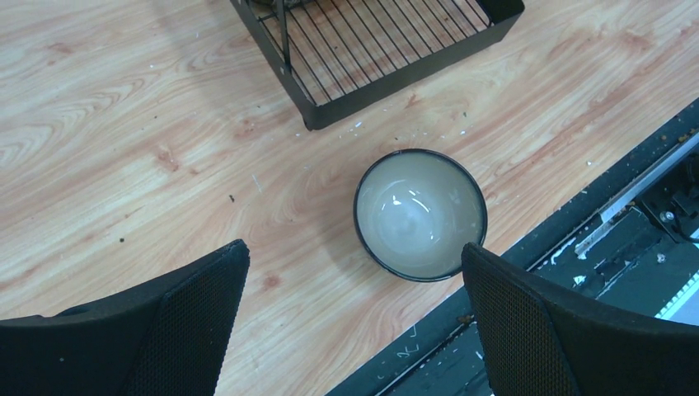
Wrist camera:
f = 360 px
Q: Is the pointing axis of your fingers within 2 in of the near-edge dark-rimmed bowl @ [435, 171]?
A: no
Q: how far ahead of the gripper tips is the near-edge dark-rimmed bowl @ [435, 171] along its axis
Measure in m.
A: 0.165 m
